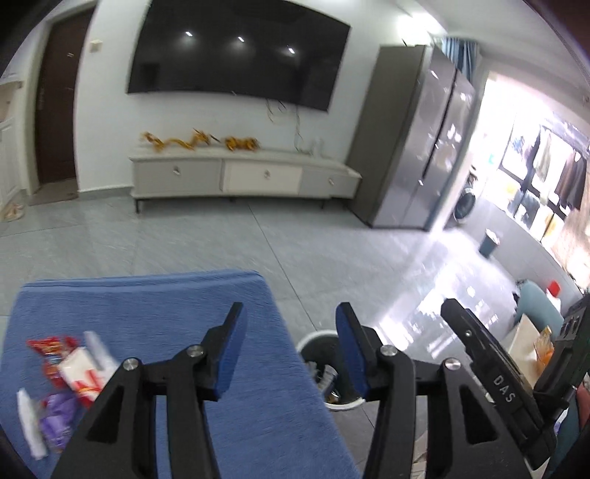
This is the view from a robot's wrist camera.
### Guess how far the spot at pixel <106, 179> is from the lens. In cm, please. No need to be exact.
That's 125 cm.

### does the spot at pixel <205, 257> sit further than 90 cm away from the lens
Yep

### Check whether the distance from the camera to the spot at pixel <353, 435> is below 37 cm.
Nope

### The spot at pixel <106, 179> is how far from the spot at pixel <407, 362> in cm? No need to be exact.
197 cm or so.

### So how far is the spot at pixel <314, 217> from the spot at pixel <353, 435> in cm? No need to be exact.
Roughly 157 cm in a straight line.

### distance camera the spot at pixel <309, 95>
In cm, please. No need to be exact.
It's roughly 148 cm from the lens.

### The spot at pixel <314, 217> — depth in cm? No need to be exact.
Somewhere near 185 cm.

